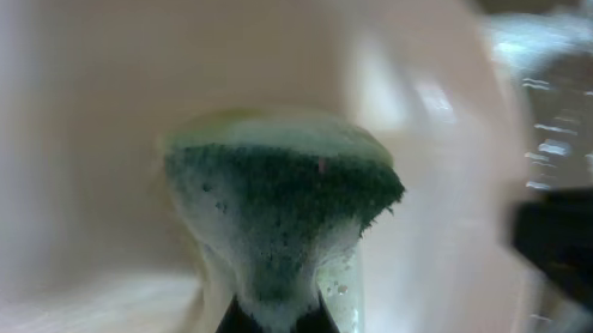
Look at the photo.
Operator: For this image, is the camera closer to the surface at [42, 6] or not, when compared with the surface at [576, 211]?
1: Yes
2: No
Robot: 1
Operator: How far is the surface at [576, 211] from the surface at [47, 28]?
1: 125 mm
2: 360 mm
3: 212 mm
4: 74 mm
Robot: 1
Operator: How far off is the surface at [47, 28] from whoever took this picture?
1: 72 mm
2: 40 mm
Robot: 1
Operator: The surface at [59, 177] from the surface at [125, 17], distance?
1: 51 mm
2: 36 mm
Robot: 2
Operator: Which is at less depth: the surface at [125, 17] or the surface at [540, 261]?
1: the surface at [540, 261]
2: the surface at [125, 17]
Robot: 2
Operator: Compute the depth of the surface at [277, 12] in camera coordinates.
1: 92 mm
2: 180 mm
Robot: 1
Operator: What's the distance to the surface at [59, 177] from the camera position?
1: 79 mm
2: 199 mm
3: 125 mm
4: 316 mm
Robot: 1
